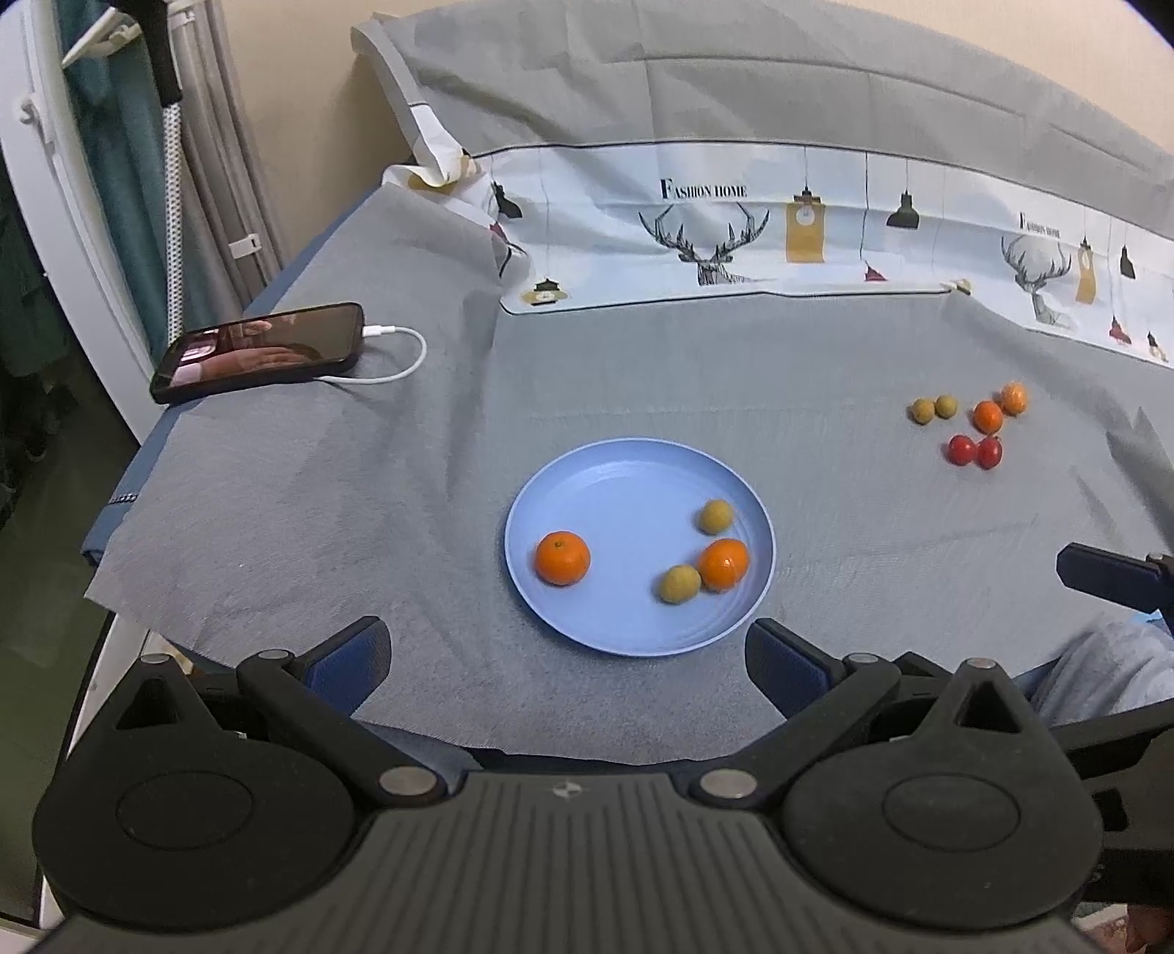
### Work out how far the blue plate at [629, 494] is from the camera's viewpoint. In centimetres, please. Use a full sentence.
The blue plate at [629, 494] appears at a camera distance of 44.8 cm.

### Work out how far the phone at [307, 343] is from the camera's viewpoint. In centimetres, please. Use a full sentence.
The phone at [307, 343] appears at a camera distance of 33.9 cm.

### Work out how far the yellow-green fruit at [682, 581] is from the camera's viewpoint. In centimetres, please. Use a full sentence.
The yellow-green fruit at [682, 581] appears at a camera distance of 37.4 cm.

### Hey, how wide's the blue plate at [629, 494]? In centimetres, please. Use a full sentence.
The physical width of the blue plate at [629, 494] comes out to 20.1 cm.

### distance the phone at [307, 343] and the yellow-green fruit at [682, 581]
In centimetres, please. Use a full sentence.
Taking depth into account, the phone at [307, 343] and the yellow-green fruit at [682, 581] are 31.1 cm apart.

